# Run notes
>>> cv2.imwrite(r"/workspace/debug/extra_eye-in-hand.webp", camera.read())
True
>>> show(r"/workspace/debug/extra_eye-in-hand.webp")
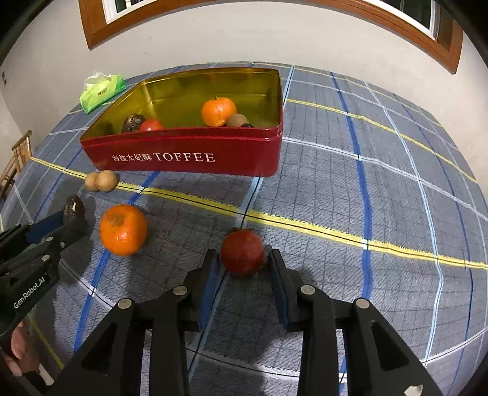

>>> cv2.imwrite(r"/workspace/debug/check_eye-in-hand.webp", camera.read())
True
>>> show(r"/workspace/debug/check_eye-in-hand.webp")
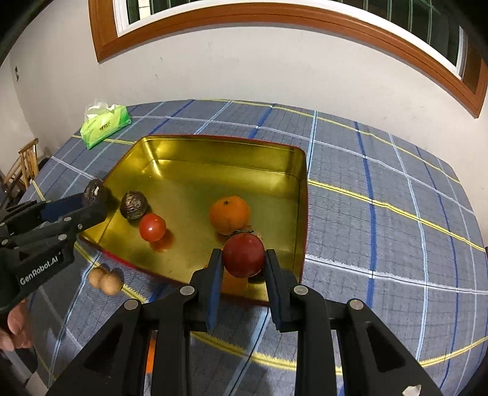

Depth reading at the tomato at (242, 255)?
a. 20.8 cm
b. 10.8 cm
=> b
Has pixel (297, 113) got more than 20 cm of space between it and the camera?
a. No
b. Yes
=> b
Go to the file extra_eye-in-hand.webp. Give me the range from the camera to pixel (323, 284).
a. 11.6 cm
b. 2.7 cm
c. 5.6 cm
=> a
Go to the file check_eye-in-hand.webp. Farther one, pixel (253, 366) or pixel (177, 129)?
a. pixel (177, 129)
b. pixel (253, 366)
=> a
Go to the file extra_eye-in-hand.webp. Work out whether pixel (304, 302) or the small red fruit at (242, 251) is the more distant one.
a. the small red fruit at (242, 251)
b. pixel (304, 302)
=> a
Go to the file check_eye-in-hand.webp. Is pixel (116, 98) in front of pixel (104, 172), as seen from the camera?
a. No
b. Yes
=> a
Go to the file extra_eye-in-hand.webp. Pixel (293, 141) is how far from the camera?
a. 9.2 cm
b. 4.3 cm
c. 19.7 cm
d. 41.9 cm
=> c
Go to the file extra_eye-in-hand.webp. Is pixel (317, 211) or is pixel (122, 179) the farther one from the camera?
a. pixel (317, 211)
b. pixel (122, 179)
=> b
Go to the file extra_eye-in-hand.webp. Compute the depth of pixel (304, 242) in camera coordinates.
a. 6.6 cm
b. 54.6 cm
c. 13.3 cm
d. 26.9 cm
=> c
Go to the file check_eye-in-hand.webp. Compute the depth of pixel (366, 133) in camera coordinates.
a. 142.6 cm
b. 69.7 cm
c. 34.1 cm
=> c
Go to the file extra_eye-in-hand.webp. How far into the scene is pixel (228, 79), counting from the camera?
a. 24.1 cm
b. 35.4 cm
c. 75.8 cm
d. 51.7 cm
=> a
